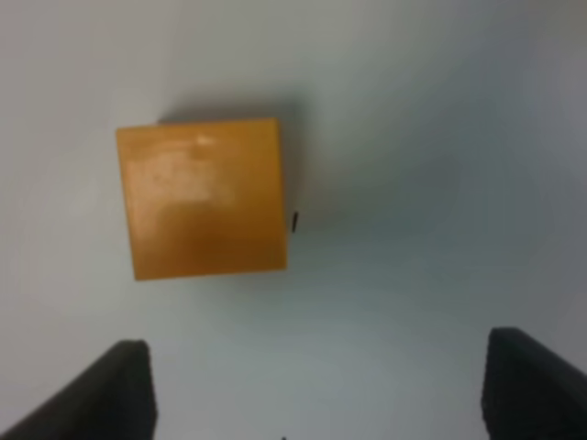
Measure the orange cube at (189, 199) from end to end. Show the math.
Actual span ≈ 4.1 cm
Edges: (124, 204), (284, 192)
Span in the image = √((284 - 124)² + (204 - 192)²) = 160 px
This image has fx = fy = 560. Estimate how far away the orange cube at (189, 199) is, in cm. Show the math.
Depth = focal length × actual span / span in the image = 560 × 4.1 / 160 = 14.3 cm
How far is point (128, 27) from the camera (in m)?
0.176
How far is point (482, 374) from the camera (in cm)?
20.0
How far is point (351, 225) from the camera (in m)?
0.189
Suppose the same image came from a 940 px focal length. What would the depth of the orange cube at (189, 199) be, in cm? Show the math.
Depth = focal length × actual span / span in the image = 940 × 4.1 / 160 = 24.1 cm
